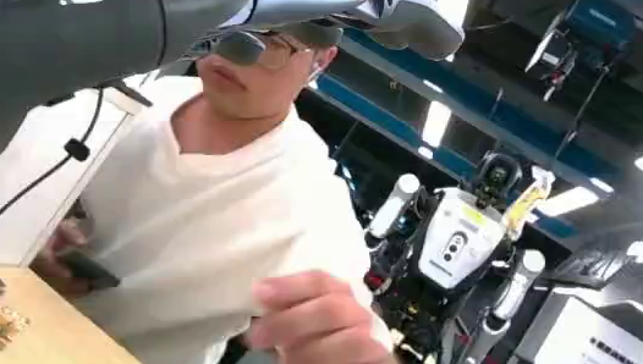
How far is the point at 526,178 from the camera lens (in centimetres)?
208.0

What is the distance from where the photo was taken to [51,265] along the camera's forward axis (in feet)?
2.314

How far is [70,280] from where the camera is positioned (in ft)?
2.320

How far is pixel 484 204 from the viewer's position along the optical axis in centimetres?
204.2

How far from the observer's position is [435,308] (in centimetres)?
207.2
